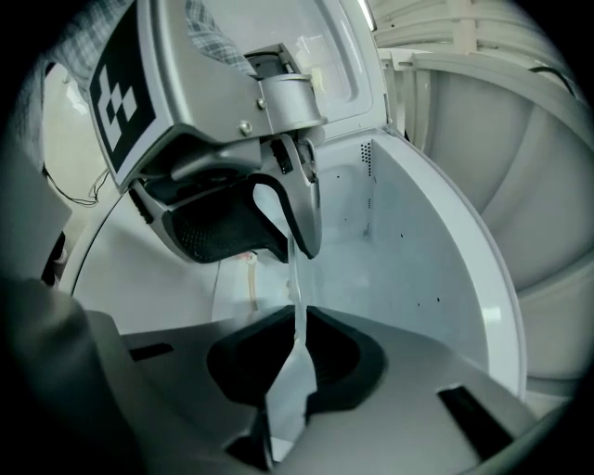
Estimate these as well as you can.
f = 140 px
From the surface at (295, 164) to the surface at (337, 147) it is 0.105 m.
Between the surface at (295, 117) and the surface at (384, 184), the greater distance from the camera belongs to the surface at (384, 184).
The surface at (342, 150) lies at a distance from the surface at (295, 117) of about 0.114 m.
The surface at (294, 206) lies at roughly 0.109 m from the camera.
Along the camera's viewing axis, the surface at (295, 164) is 0.099 m out.
